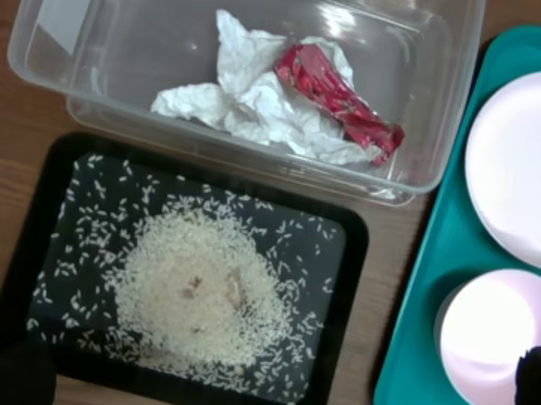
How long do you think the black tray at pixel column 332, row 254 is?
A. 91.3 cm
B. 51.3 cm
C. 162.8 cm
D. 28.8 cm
D. 28.8 cm
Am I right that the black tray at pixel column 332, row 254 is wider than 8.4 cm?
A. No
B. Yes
B. Yes
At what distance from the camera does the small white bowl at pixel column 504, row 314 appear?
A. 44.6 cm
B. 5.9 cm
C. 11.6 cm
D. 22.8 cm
A. 44.6 cm
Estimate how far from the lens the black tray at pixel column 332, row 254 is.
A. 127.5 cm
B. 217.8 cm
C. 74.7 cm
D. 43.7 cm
D. 43.7 cm
